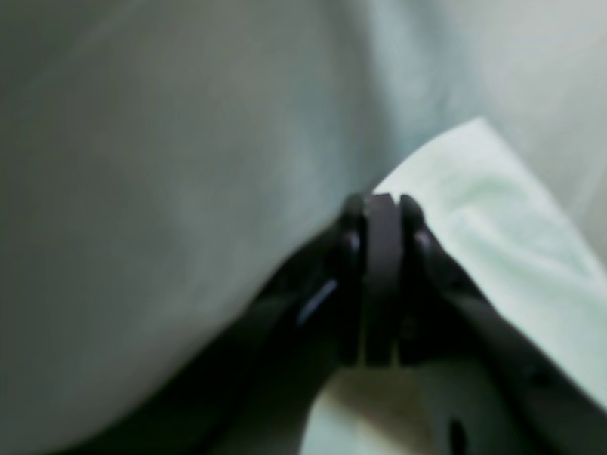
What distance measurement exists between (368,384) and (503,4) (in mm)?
228

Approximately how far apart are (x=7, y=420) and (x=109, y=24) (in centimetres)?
16.6

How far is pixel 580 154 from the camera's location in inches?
8.56

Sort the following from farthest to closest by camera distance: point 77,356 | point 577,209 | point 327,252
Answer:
1. point 577,209
2. point 77,356
3. point 327,252

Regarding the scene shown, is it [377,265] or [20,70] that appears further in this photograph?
[20,70]

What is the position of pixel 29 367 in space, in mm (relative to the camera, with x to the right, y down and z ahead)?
(-103, 54, 172)

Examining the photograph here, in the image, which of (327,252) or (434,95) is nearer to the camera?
(327,252)

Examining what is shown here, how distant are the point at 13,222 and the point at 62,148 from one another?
0.114 ft

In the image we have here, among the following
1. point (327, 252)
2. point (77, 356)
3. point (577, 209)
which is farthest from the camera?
point (577, 209)

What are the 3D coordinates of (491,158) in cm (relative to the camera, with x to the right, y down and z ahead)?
(9.9, -3.7, 20.6)

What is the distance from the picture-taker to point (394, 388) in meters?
0.181

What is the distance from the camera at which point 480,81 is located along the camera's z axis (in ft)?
0.720

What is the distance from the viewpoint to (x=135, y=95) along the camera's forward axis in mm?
196

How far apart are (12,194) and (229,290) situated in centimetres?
9.2

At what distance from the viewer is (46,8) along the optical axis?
19.7 centimetres

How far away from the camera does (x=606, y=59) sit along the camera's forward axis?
234 millimetres

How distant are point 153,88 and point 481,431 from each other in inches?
7.48

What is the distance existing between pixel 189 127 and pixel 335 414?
0.143 metres

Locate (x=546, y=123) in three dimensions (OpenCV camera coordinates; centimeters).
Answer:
(13.9, -6.0, 21.9)

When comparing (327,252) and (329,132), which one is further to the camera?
(329,132)

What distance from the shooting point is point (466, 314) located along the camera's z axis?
72 millimetres

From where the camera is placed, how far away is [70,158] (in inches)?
7.45

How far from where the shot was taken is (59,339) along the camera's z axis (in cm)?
17.5
